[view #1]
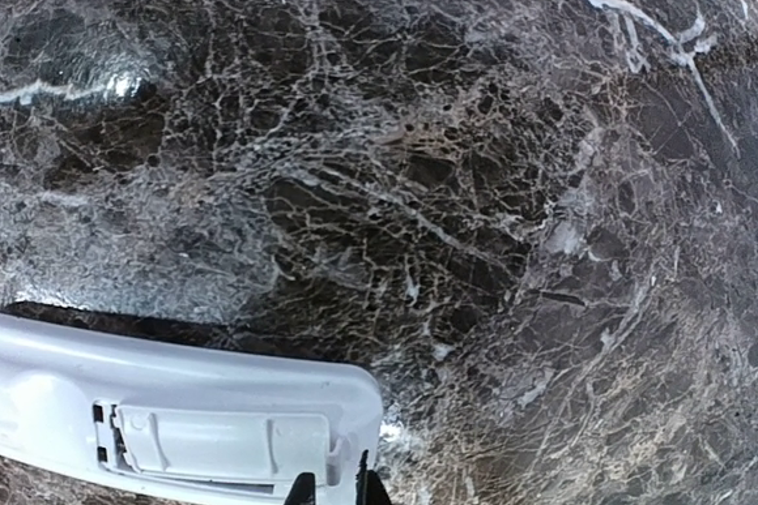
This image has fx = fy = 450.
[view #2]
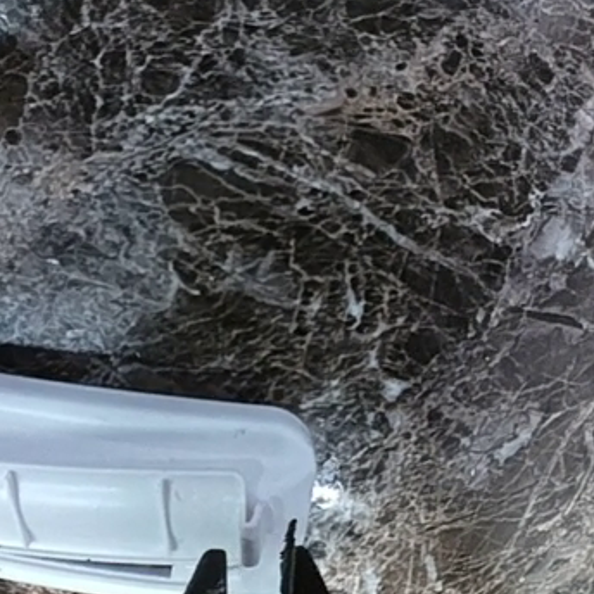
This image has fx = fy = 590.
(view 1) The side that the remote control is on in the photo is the left.
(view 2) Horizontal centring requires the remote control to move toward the right.
